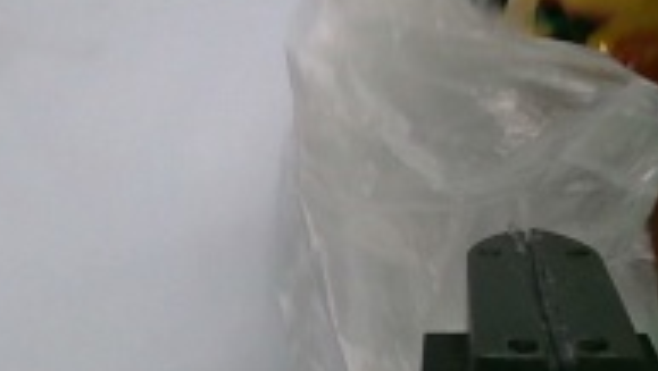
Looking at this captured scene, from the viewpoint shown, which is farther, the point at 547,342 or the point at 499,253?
the point at 499,253

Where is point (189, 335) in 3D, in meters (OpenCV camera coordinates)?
(-0.033, 0.036, 0.182)

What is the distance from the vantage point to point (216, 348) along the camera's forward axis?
179 millimetres

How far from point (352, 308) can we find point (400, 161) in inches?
1.58

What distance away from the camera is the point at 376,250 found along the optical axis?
0.590 feet

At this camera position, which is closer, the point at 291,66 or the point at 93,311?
the point at 93,311

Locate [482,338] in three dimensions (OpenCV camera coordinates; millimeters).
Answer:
(18, 18, 83)

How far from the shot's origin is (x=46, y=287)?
195 mm

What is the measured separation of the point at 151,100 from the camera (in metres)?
0.236

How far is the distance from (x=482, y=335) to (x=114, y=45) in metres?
0.200

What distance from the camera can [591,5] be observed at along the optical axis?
0.180 metres

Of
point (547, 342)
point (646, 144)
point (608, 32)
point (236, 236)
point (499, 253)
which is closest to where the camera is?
point (547, 342)

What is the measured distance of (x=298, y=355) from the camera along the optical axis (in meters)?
0.175

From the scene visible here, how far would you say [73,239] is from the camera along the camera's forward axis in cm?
20.4

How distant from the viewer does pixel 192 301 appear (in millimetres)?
189

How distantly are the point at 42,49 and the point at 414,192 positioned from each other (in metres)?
0.139

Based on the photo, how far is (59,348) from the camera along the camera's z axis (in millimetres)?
183

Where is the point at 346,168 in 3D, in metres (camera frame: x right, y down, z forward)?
(0.005, -0.004, 0.198)

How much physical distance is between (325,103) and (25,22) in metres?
0.113

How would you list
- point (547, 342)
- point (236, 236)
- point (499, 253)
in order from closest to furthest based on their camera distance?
point (547, 342) < point (499, 253) < point (236, 236)

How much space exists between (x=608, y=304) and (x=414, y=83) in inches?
4.79

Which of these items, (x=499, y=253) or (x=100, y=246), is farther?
(x=100, y=246)

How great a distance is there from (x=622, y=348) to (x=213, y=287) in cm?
12.9
